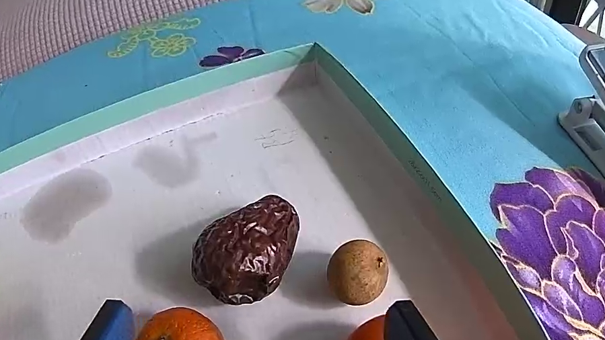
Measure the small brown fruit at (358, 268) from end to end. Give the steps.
Real size: about 2.6 cm
Opposite edges: (358, 239), (358, 305)
Size in the image = 305 - 239 = 66 px
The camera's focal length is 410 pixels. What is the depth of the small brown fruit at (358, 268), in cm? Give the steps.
Distance = focal length * real size / size in the image = 410 * 2.6 / 66 = 16.2 cm
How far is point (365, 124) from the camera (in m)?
0.22
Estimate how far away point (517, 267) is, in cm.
16.5
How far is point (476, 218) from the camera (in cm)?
18.4
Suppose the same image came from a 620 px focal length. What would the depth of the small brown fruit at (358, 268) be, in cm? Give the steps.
Distance = focal length * real size / size in the image = 620 * 2.6 / 66 = 24.4 cm
